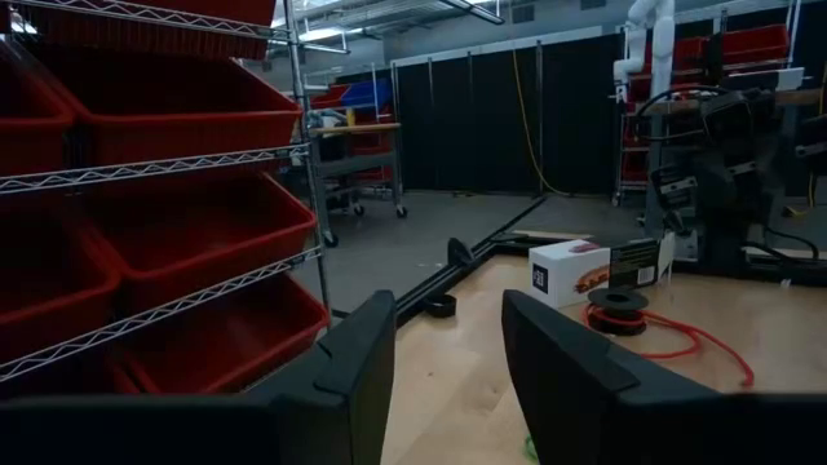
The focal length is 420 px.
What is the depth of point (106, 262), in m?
0.887
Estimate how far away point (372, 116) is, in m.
4.616
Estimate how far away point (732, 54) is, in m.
2.977
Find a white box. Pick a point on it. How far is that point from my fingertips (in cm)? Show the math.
Where the fingertips would meet: pixel (455, 309), depth ≈ 11.0 cm
White box: pixel (570, 266), depth ≈ 55.5 cm
Forward = object depth - fingertip depth = 55.5 - 11.0 = 44.5 cm
Right of the fingertips ≈ 19.4 cm
Down from the fingertips ≈ 2.1 cm
Distance = sqrt(forward^2 + right^2 + down^2) = sqrt(44.5^2 + 19.4^2 + 2.1^2) = 48.6 cm
